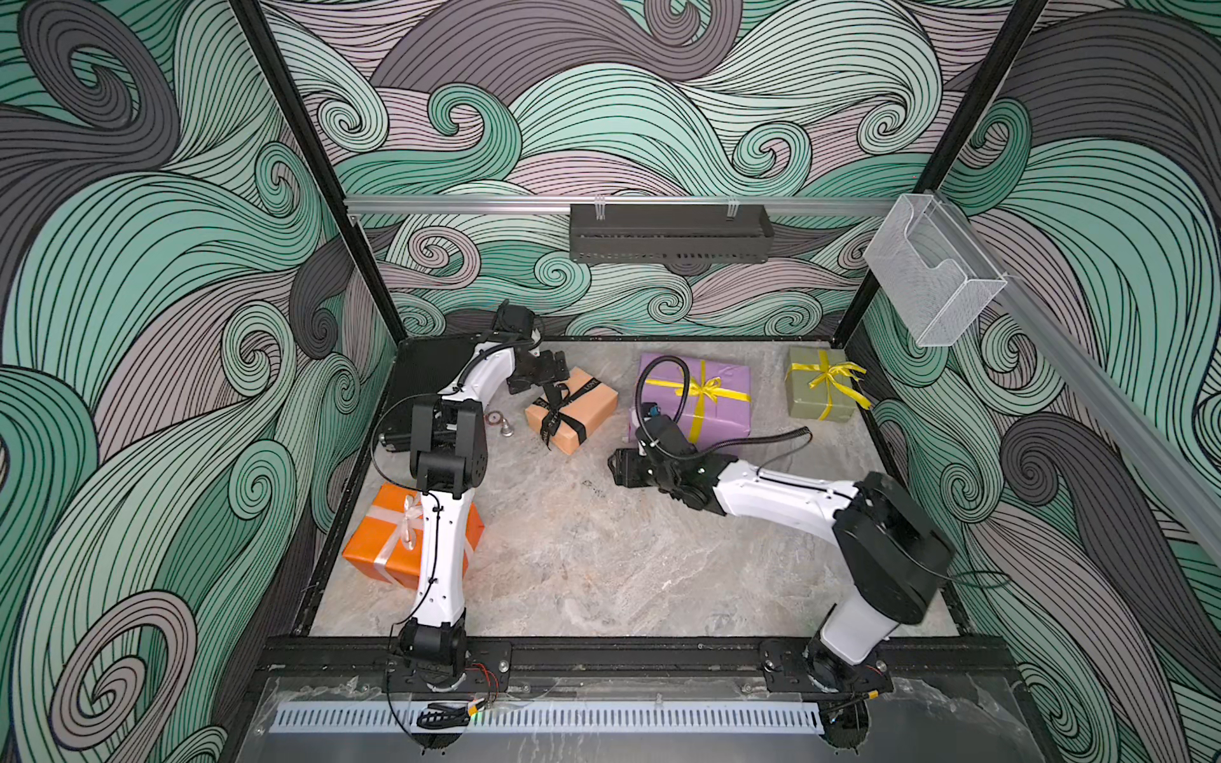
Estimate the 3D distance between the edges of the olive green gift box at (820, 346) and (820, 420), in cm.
19.0
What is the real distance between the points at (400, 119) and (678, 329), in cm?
78.9
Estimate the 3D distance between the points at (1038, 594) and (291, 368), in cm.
130.4
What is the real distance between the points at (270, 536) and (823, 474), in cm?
106.3
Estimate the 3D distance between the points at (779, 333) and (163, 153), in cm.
127.1
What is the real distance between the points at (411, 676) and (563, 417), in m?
0.516
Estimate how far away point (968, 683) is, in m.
0.731
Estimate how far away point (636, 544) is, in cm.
88.6
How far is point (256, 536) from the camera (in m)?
0.761
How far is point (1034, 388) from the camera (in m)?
0.729
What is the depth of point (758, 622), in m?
0.799
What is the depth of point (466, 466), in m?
0.633
